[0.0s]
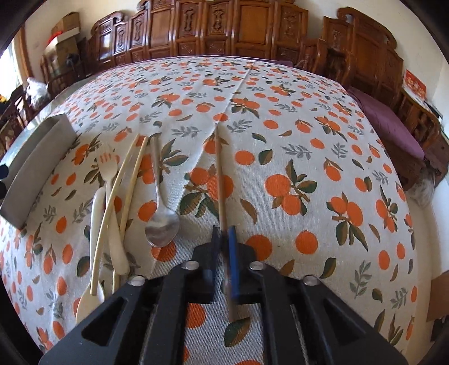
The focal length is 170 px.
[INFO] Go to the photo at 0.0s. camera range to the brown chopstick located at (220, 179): 16.1 centimeters
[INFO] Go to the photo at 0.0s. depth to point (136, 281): 6.5 centimeters
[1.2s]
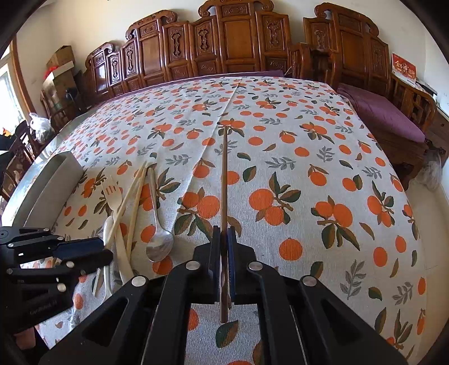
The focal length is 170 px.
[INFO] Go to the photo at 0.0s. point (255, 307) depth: 9.8 centimeters
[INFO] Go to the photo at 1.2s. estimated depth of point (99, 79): 118.9 centimeters
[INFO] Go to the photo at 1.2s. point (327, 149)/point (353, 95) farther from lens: point (353, 95)
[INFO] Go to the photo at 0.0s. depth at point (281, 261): 11.8 centimeters
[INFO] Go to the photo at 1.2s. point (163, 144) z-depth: 26.5 centimeters
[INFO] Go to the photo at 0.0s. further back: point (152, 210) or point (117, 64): point (117, 64)
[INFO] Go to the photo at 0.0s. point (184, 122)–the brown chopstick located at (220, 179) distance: 11.0 centimeters
